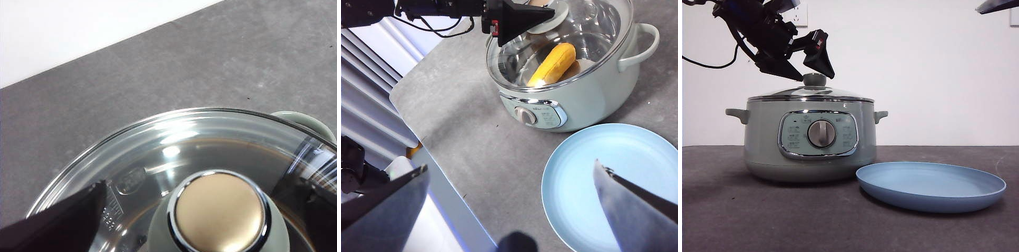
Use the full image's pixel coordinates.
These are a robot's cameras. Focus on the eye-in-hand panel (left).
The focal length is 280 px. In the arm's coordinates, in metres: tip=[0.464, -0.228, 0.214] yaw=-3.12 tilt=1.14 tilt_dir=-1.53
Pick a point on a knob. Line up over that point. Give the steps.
Knob: at (218, 219)
Spot straight below the gripper: (202, 188)
Offset right in the image ~ 0.008 m
Offset up in the image ~ -0.015 m
Image right, in the arm's axes = (cos(yaw), sin(yaw)) = (cos(-3.12), sin(-3.12)) = (-1.000, -0.022)
Image up, in the arm's axes = (-sin(yaw), cos(yaw)) = (0.022, -1.000)
Move = offset right * image right + offset up * image up = 0.008 * (-1.000, -0.022) + (-0.015) * (0.022, -1.000) = (-0.008, 0.015) m
Target = tip + move = (0.464, -0.228) + (-0.008, 0.015) = (0.456, -0.213) m
Length of the move = sqrt((-0.008)**2 + 0.015**2) = 0.017 m
Lined up before moving (within 0.02 m)? 0.017 < 0.02, so yes
